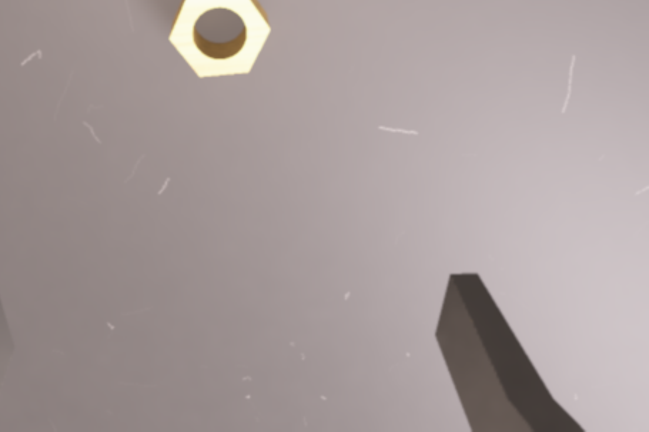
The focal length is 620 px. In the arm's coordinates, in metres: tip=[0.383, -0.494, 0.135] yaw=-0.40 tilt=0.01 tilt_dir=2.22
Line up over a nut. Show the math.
Nut: pixel (227, 52)
Where the gripper would land: (221, 97)
Gap right in the picture: about 0.003 m
Gap up in the picture: about 0.020 m
Picture right, in the arm's axes = (cos(yaw), sin(yaw)) = (cos(-0.40), sin(-0.40)) = (0.921, -0.389)
Picture up, in the arm's axes = (-sin(yaw), cos(yaw)) = (0.389, 0.921)
Move = gap right * picture right + gap up * picture up = 0.003 * (0.921, -0.389) + 0.020 * (0.389, 0.921) = (0.011, 0.017) m
Target = tip + move = (0.383, -0.494) + (0.011, 0.017) = (0.394, -0.477) m
Distance to move = sqrt(0.011^2 + 0.017^2) = 0.02025 m
Lined up already (within 0.02 m)? 0.02025 >= 0.02, so no
